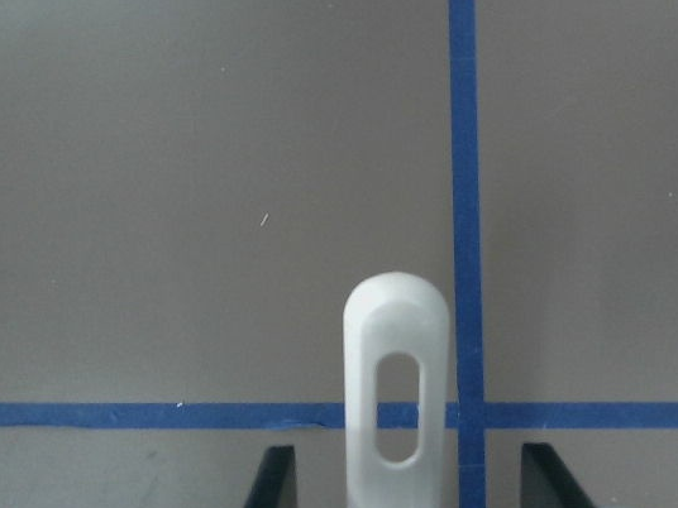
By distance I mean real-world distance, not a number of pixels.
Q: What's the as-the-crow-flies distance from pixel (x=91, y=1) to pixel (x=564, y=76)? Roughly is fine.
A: 18 cm
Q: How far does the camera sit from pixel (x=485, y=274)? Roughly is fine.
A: 22 cm
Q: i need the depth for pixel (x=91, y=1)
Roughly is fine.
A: 23 cm
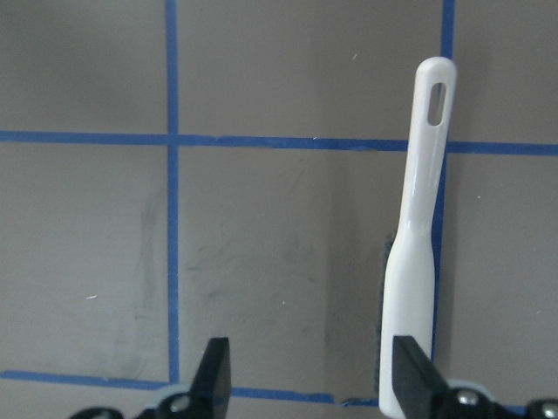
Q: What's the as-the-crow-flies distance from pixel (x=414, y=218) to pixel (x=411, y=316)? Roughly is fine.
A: 7 cm
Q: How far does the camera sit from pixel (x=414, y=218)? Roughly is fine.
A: 30 cm
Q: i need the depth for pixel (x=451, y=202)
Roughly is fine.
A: 35 cm
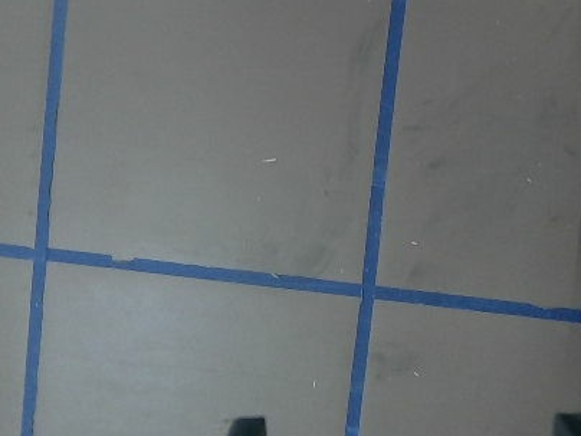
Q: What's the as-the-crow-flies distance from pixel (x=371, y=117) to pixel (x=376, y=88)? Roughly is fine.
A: 2 cm
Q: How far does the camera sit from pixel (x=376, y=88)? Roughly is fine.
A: 46 cm
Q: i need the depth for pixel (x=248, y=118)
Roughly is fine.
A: 48 cm
